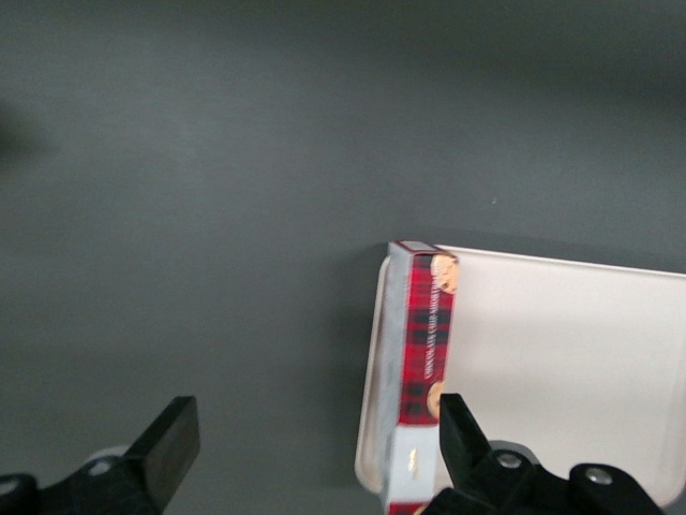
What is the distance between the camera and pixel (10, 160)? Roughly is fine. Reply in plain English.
In this image, the depth of pixel (10, 160) is roughly 36 cm.
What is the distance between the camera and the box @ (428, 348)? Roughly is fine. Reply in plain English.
In this image, the depth of the box @ (428, 348) is roughly 31 cm.
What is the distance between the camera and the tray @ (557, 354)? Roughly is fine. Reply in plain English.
In this image, the depth of the tray @ (557, 354) is roughly 43 cm.
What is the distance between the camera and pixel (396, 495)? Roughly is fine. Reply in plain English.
In this image, the depth of pixel (396, 495) is roughly 32 cm.
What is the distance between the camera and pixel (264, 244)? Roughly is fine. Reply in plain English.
In this image, the depth of pixel (264, 244) is roughly 39 cm.
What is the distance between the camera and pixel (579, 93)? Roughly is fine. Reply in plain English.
In this image, the depth of pixel (579, 93) is roughly 41 cm.
